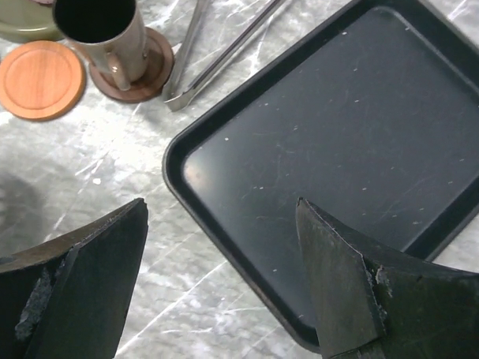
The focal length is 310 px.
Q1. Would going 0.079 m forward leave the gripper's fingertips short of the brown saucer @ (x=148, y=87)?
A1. yep

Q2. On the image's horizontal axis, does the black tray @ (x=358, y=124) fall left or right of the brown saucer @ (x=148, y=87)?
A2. right

